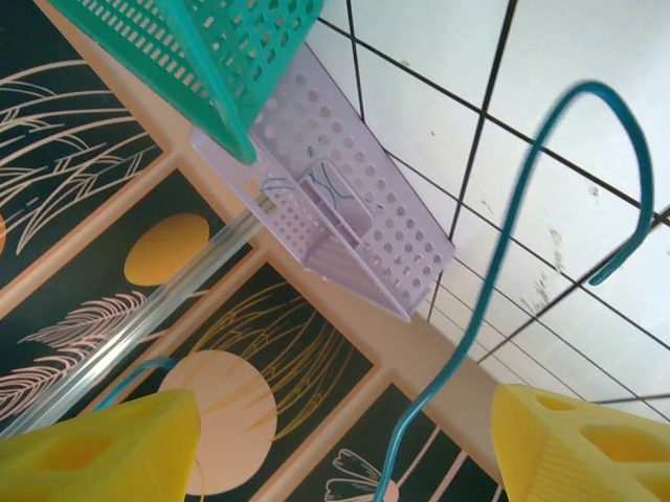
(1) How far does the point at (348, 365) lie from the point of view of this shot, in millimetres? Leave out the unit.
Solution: 766
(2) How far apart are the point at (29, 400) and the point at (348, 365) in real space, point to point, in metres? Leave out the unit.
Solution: 0.604
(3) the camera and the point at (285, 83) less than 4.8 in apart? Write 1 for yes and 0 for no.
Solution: 0
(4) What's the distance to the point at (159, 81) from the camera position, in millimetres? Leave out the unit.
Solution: 292
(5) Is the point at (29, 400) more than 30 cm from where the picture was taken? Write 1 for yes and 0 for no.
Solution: 1
